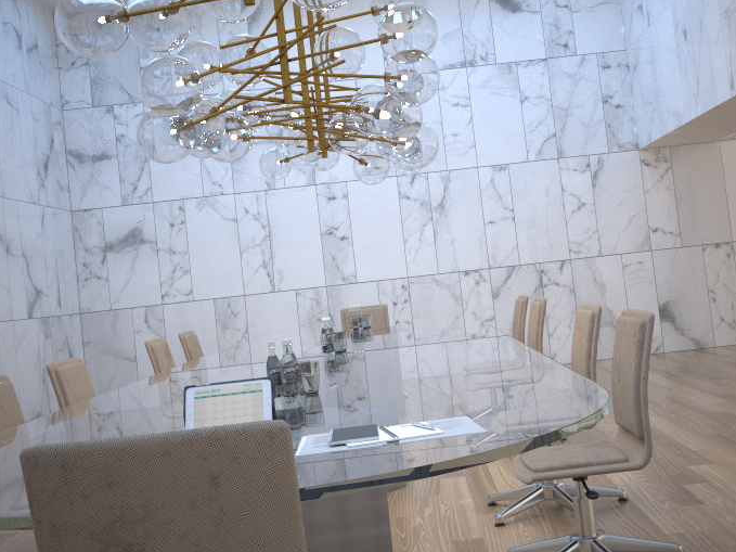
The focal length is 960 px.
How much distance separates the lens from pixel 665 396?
26.7 ft

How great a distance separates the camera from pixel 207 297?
1183 cm

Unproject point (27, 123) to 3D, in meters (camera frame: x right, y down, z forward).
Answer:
(-3.76, -1.70, 10.76)

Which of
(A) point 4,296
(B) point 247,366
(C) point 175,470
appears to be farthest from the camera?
(A) point 4,296

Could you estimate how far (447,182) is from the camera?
1172cm

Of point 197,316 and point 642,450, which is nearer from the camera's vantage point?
point 642,450

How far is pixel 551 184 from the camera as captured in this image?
11.7 m

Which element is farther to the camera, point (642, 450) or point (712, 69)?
point (712, 69)

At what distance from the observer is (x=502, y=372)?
3.63 metres

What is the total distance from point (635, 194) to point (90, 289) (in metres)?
6.75

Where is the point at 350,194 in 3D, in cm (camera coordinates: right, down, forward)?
(-21, -100, 1176)

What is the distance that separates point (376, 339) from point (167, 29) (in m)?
3.14

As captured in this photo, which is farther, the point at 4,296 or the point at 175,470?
the point at 4,296

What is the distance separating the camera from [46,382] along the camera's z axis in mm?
10611

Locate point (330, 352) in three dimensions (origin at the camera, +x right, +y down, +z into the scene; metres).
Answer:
(-0.23, 0.46, 5.83)

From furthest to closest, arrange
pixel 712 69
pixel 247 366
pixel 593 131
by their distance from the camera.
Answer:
pixel 593 131, pixel 712 69, pixel 247 366

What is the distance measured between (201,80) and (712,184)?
8786 millimetres

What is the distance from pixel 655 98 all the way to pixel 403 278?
364 cm

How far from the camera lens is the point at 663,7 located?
9887 millimetres

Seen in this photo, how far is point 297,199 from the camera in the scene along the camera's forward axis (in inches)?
464

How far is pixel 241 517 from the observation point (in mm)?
1814

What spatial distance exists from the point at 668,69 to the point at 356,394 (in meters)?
7.74

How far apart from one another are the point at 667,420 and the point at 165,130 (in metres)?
4.31
